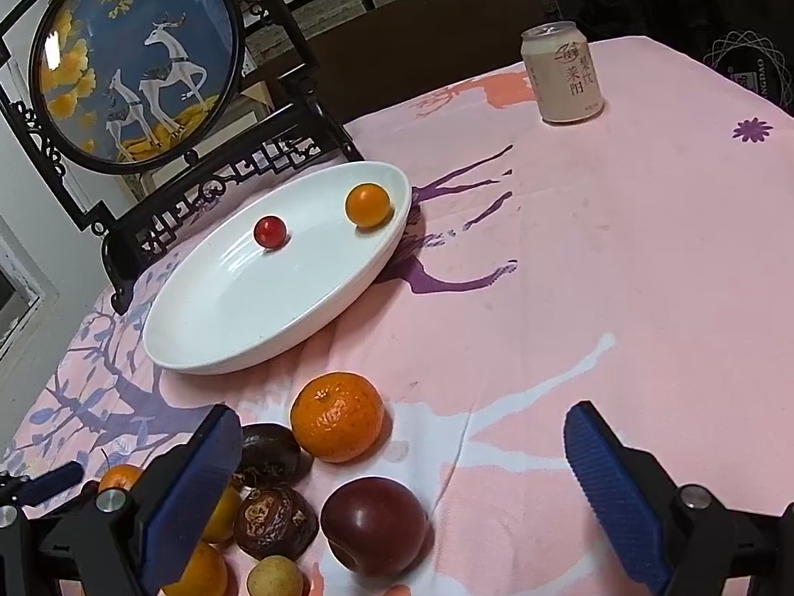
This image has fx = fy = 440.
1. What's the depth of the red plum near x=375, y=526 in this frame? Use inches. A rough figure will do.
5 inches
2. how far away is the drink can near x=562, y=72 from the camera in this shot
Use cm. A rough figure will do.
33 centimetres
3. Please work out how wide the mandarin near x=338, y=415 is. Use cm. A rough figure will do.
4 centimetres
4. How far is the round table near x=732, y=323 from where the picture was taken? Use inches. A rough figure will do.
6 inches
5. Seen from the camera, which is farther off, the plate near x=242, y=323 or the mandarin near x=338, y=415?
The plate
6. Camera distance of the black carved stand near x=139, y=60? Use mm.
417 millimetres
